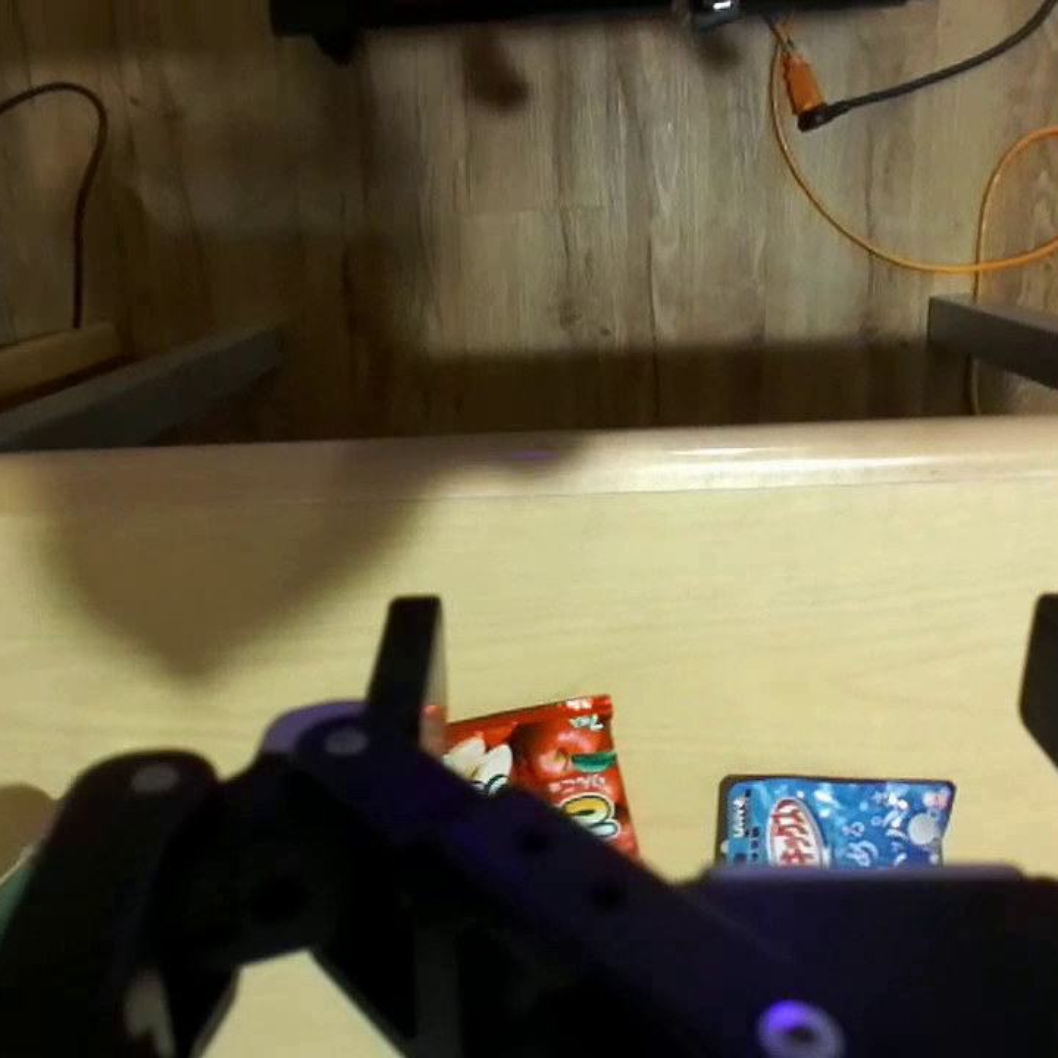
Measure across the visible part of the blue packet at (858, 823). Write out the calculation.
Real size ~ 11.8 cm
Endpoints: (719, 819), (945, 826)
Size in the image = sqrt((945 - 719)**2 + (826 - 819)**2) = 226 px
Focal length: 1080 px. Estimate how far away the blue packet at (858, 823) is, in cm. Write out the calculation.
Depth = focal length * real size / size in the image = 1080 * 11.8 / 226 = 56.4 cm
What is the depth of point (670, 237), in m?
1.198
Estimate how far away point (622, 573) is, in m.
0.528
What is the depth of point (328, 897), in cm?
11.7
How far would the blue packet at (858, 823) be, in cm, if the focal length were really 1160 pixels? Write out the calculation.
Depth = focal length * real size / size in the image = 1160 * 11.8 / 226 = 60.6 cm
